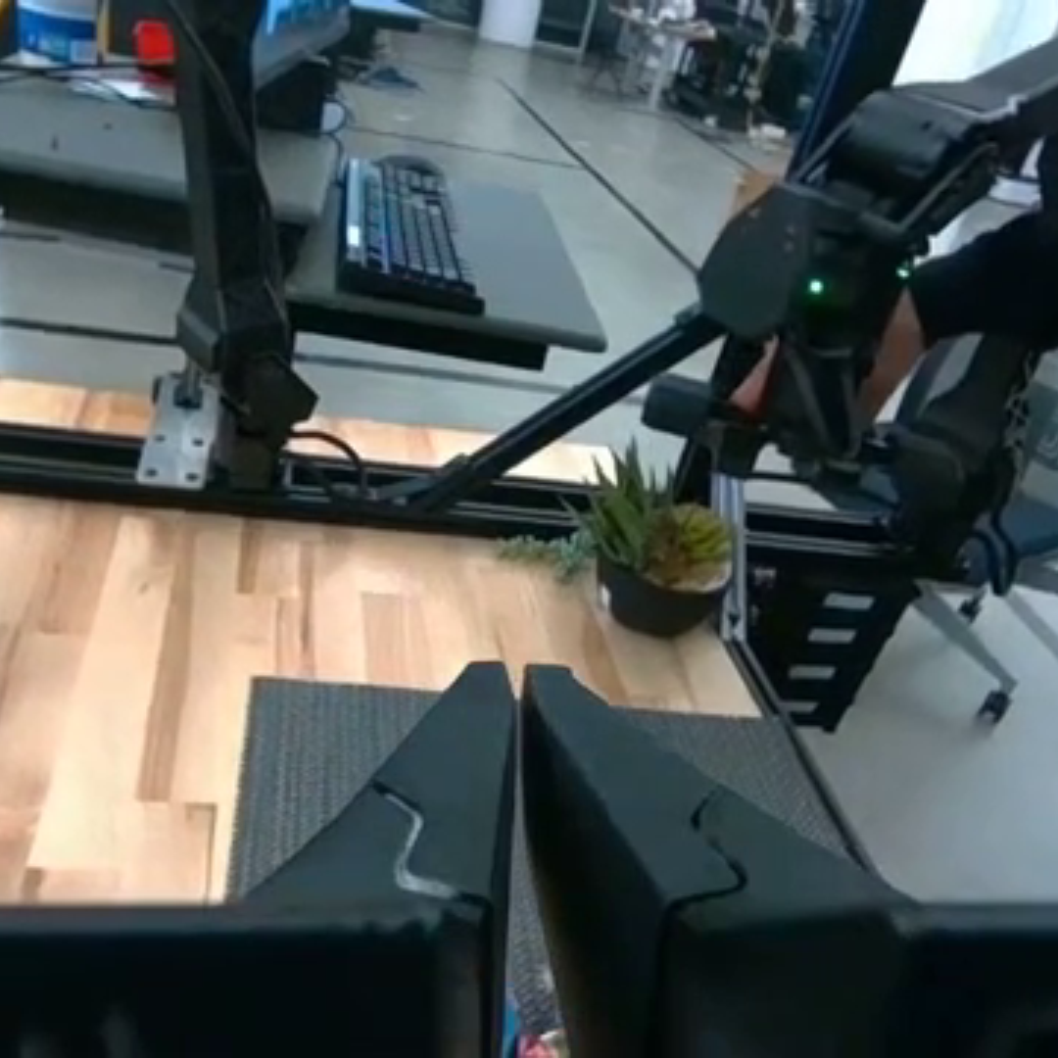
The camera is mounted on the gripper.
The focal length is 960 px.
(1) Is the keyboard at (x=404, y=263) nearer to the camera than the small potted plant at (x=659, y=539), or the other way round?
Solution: small potted plant
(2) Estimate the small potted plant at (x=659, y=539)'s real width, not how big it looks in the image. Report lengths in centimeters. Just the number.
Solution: 11.3
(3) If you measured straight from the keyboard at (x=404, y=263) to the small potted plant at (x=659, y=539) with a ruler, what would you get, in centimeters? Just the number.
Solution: 50.1
